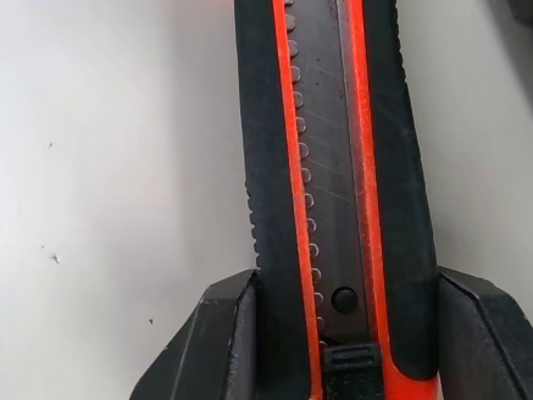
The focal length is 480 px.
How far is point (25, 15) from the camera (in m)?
0.094
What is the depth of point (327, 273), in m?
0.092
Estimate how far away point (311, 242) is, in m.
0.092
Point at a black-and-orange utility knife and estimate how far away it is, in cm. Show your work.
Location: (346, 350)
Endpoints: (257, 251), (433, 245)
Apparent size = sqrt((433 - 257)**2 + (251 - 245)**2) = 176 px
Real size ~ 3.3 cm
Depth = focal length * real size / apparent size = 480 * 3.3 / 176 = 9.0 cm
